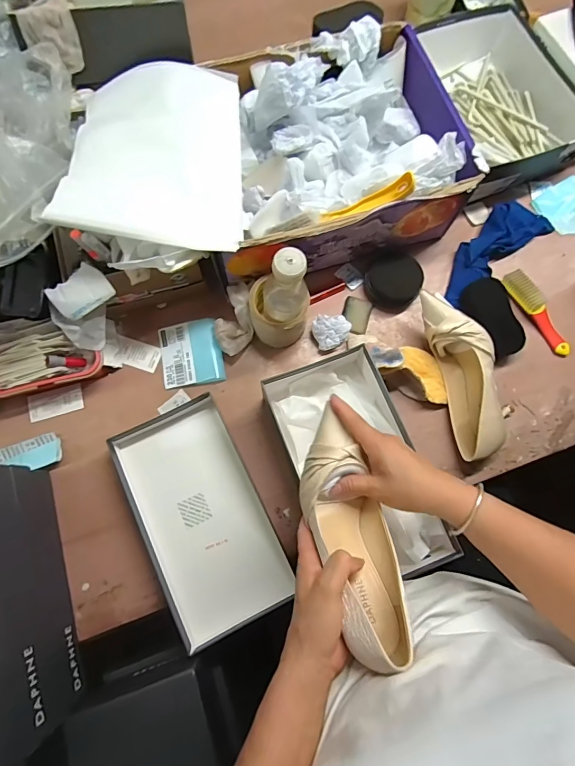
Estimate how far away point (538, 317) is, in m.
0.640
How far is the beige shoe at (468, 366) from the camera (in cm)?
60.5
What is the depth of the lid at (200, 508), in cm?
57.0
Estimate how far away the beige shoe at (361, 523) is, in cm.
40.5
